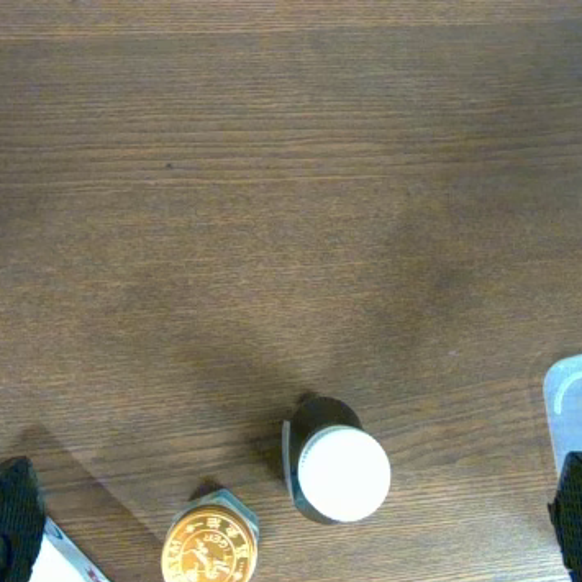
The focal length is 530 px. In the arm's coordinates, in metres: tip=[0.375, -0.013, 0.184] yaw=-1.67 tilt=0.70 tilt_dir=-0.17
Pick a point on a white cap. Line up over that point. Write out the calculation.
White cap: at (343, 461)
Going straight down, the gripper lands at: (277, 448)
Error right in the image: about 0.020 m
Error up in the image: about 0.000 m
Image right, in the arm's axes = (cos(yaw), sin(yaw)) = (cos(-1.67), sin(-1.67)) = (-0.099, -0.995)
Image up, in the arm's axes = (-sin(yaw), cos(yaw)) = (0.995, -0.099)
Move = error right * image right + error up * image up = 0.020 * (-0.099, -0.995) + 0.000 * (0.995, -0.099) = (-0.002, -0.020) m
Target = tip + move = (0.375, -0.013) + (-0.002, -0.020) = (0.373, -0.033) m
Distance to move = sqrt((-0.002)^2 + (-0.020)^2) = 0.02010 m
Lined up before moving (within 0.02 m)? 0.02010 >= 0.02, so no
